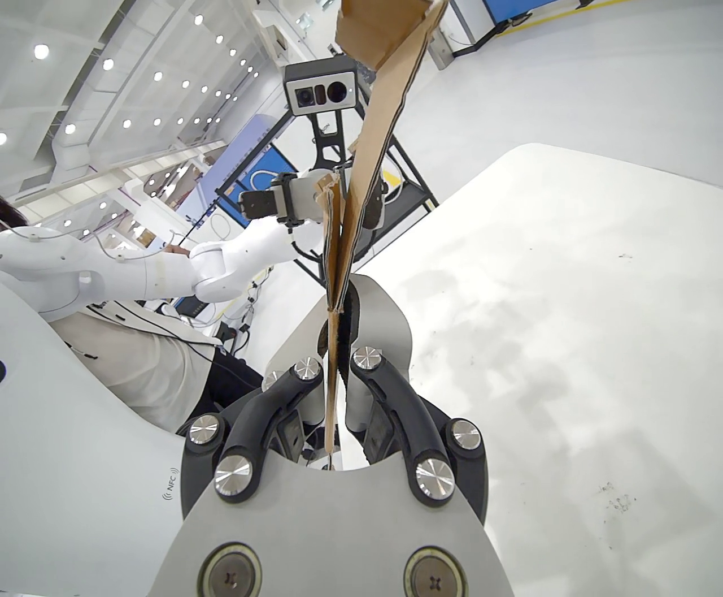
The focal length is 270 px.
How far into the scene is pixel (x=476, y=31), counting from the camera? Tell me briefly. The distance from the camera to pixel (x=476, y=31) is 294 centimetres.
In three-dimensional space, how far apart are pixel (x=476, y=31) and pixel (x=83, y=470)? Tell me briefly. Going straight from pixel (x=476, y=31) to pixel (x=83, y=470) covers 457 centimetres.
Is pixel (x=543, y=518) less than 11 centimetres out from the lens? Write 1 for yes and 0 for no. 0
